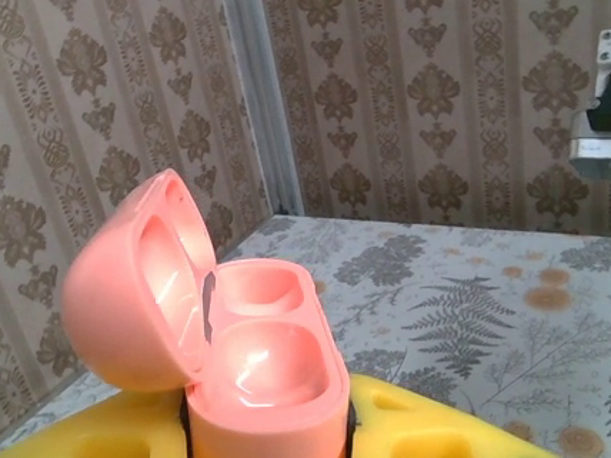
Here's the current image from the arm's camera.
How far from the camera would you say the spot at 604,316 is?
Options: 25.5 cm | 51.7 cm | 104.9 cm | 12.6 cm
51.7 cm
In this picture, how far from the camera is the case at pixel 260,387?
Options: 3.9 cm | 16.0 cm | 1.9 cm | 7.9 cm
7.9 cm
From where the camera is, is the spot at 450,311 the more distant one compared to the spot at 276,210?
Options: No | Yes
No
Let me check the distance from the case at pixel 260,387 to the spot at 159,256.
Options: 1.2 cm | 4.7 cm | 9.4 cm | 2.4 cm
2.4 cm
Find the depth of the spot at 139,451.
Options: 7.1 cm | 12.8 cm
7.1 cm
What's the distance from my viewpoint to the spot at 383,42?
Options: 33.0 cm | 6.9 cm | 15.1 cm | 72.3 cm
72.3 cm
